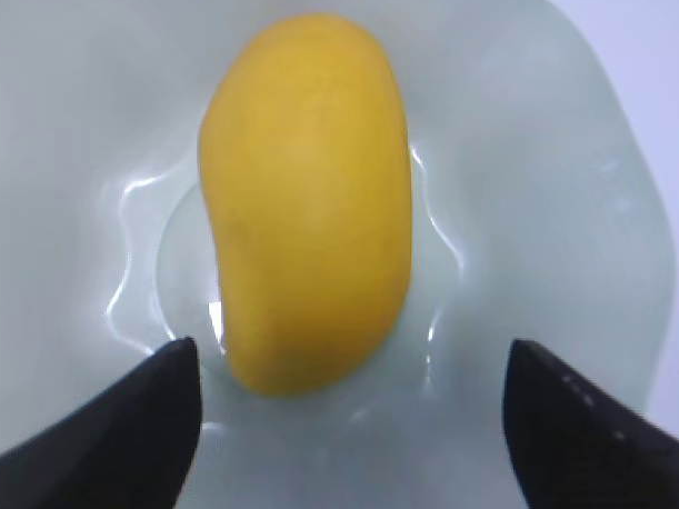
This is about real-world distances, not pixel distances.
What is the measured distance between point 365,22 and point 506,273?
91 mm

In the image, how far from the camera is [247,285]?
14.1 centimetres

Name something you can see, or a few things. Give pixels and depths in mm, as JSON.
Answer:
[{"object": "plate", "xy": [561, 152], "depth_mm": 159}]

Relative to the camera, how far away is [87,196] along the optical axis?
0.177 meters

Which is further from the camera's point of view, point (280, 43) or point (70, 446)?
point (280, 43)

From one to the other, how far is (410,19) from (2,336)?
0.150m

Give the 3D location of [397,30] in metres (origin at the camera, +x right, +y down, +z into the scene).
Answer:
(0.018, -0.070, 0.169)

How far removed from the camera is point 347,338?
14.5 cm

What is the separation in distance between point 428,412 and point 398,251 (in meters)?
0.061

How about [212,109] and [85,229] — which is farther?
[85,229]

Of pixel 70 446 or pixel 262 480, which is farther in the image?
pixel 262 480

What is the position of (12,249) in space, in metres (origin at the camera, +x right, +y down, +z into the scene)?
(-0.094, -0.002, 0.159)

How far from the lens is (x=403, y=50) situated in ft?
0.568

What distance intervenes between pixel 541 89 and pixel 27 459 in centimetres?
15.2

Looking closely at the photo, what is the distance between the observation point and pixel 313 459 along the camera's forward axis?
0.176 m

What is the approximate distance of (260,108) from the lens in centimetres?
14.2

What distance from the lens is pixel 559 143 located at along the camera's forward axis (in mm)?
159

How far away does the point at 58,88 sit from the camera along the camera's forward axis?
0.526 ft
